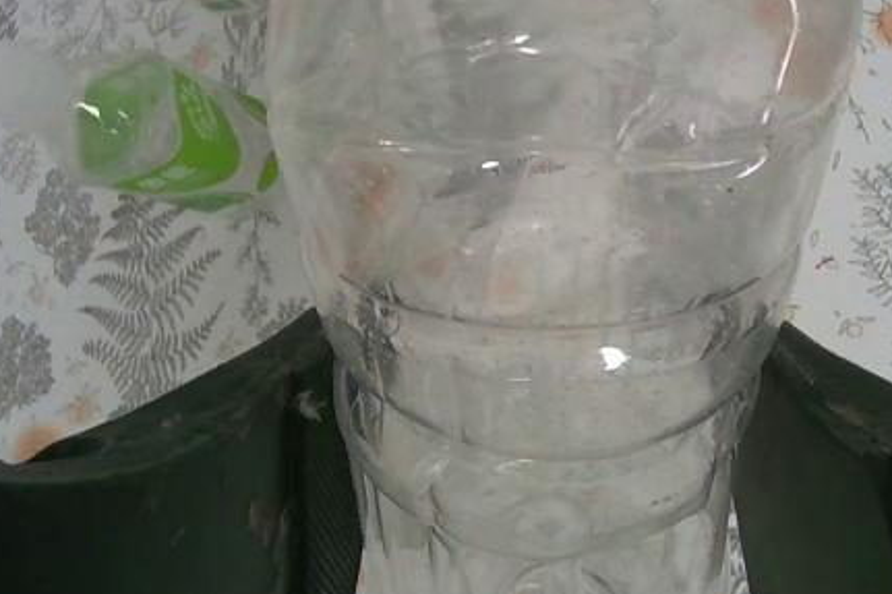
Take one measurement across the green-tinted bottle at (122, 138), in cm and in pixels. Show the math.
True span ≈ 6.1 cm
Endpoints: (112, 189), (140, 53)
Apparent span = √((140 - 112)² + (189 - 53)²) = 139 px
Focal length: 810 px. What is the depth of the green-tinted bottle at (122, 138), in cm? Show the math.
Depth = focal length × true span / apparent span = 810 × 6.1 / 139 = 35.5 cm
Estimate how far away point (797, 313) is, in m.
0.356
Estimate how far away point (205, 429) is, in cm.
8.2
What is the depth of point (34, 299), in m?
0.488
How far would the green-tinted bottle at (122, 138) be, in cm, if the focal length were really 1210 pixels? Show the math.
Depth = focal length × true span / apparent span = 1210 × 6.1 / 139 = 53.1 cm
